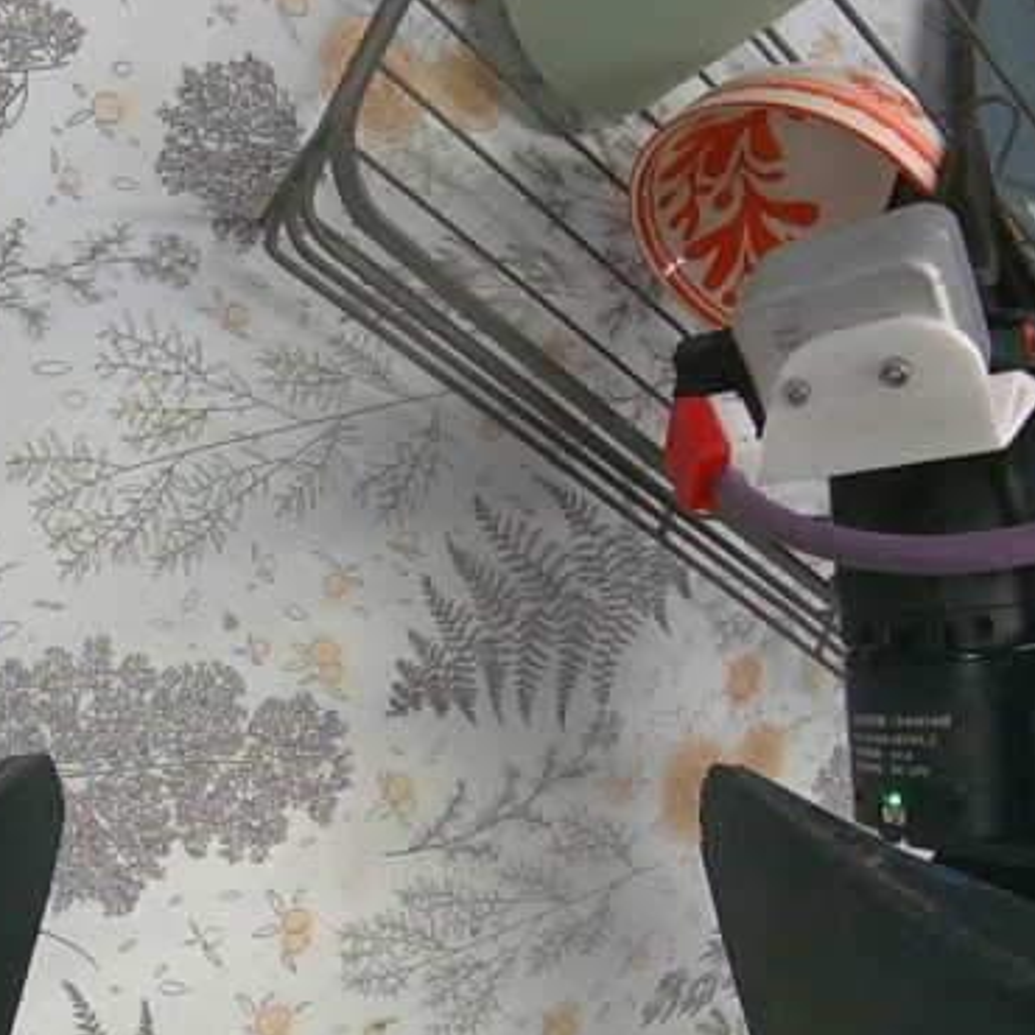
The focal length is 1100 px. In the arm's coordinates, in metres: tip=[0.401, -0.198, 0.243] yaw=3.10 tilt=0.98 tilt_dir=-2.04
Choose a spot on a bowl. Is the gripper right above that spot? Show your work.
Bowl: pixel (795, 152)
Where the gripper would land: (6, 695)
Offset right in the image ~ 0.249 m
Offset up in the image ~ 0.191 m
Image right, in the arm's axes = (cos(yaw), sin(yaw)) = (cos(3.10), sin(3.10)) = (-0.999, 0.042)
Image up, in the arm's axes = (-sin(yaw), cos(yaw)) = (-0.042, -0.999)
Move = offset right * image right + offset up * image up = 0.249 * (-0.999, 0.042) + 0.191 * (-0.042, -0.999) = (-0.257, -0.180) m
Goal = tip + move = (0.401, -0.198) + (-0.257, -0.180) = (0.144, -0.378) m
Length of the move = sqrt((-0.257)**2 + (-0.180)**2) = 0.314 m
Lined up (within 0.02 m)? 0.314 >= 0.02, so no
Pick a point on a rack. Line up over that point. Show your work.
Rack: pixel (504, 278)
Where the gripper would land: (6, 695)
Offset right in the image ~ 0.180 m
Offset up in the image ~ 0.154 m
Image right, in the arm's axes = (cos(yaw), sin(yaw)) = (cos(3.10), sin(3.10)) = (-0.999, 0.042)
Image up, in the arm's axes = (-sin(yaw), cos(yaw)) = (-0.042, -0.999)
Move = offset right * image right + offset up * image up = 0.180 * (-0.999, 0.042) + 0.154 * (-0.042, -0.999) = (-0.186, -0.146) m
Goal = tip + move = (0.401, -0.198) + (-0.186, -0.146) = (0.215, -0.344) m
Length of the move = sqrt((-0.186)**2 + (-0.146)**2) = 0.236 m
Lined up before the move (within 0.02 m)? 0.236 >= 0.02, so no
